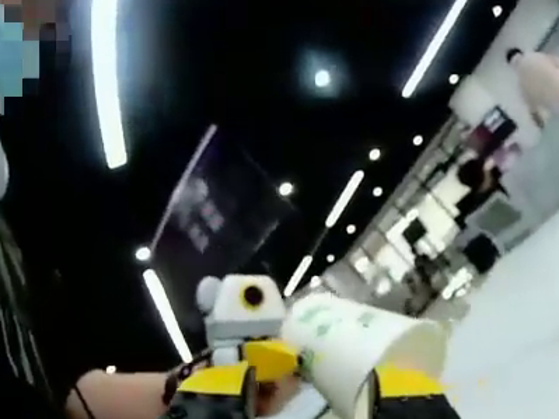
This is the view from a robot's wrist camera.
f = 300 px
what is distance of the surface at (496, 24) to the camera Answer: approximately 320 centimeters
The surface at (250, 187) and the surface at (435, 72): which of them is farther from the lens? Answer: the surface at (435, 72)
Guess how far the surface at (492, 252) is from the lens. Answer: approximately 351 centimeters
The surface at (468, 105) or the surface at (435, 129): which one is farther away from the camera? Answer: the surface at (435, 129)
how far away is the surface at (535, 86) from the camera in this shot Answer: approximately 149 centimeters
